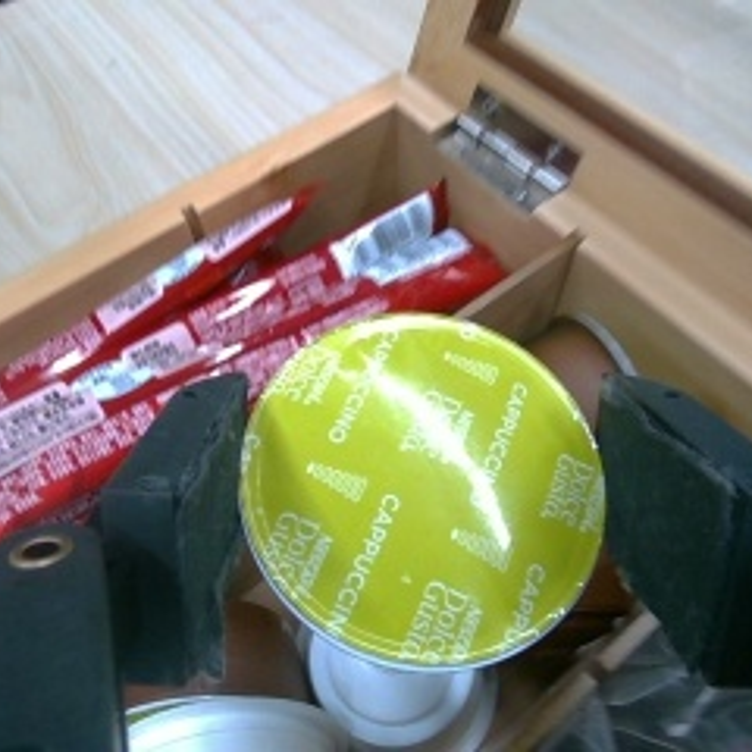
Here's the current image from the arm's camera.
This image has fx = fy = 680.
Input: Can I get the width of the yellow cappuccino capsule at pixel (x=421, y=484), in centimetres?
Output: 4.5 centimetres.
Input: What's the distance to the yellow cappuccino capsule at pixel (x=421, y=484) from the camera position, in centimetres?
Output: 8.2 centimetres.
